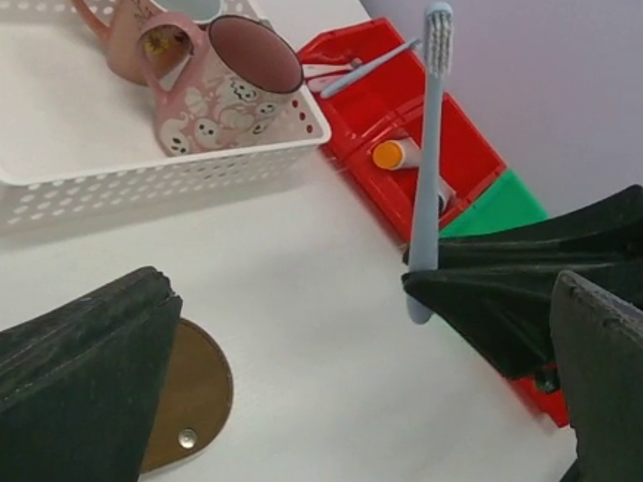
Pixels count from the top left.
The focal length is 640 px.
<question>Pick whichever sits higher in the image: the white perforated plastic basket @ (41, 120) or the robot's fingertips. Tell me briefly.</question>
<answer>In the image, the white perforated plastic basket @ (41, 120) appears higher than the robot's fingertips.</answer>
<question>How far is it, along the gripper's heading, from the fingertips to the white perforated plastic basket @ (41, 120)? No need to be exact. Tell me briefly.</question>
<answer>28cm.</answer>
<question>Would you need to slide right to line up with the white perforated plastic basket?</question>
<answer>no</answer>
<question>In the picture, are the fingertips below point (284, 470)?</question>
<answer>No.</answer>
